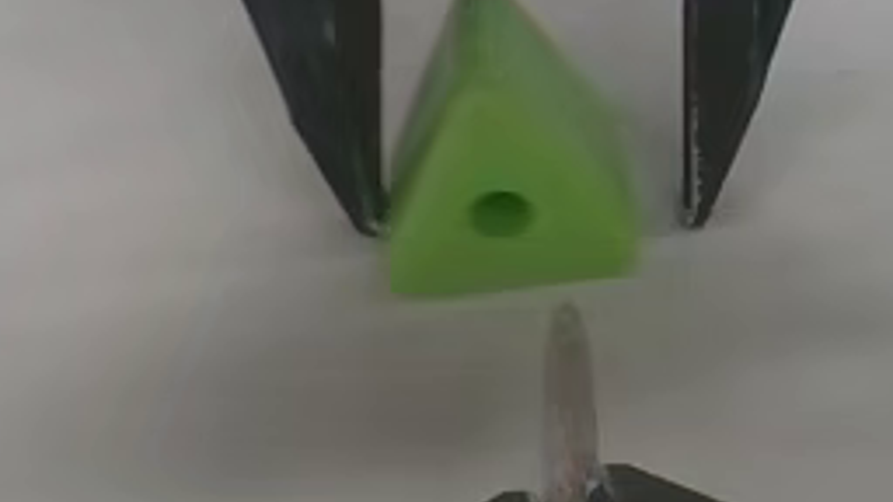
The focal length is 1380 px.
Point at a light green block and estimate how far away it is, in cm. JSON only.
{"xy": [511, 193], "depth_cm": 16.9}
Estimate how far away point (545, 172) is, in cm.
16.3
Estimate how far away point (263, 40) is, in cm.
17.3
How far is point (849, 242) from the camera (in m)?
0.17
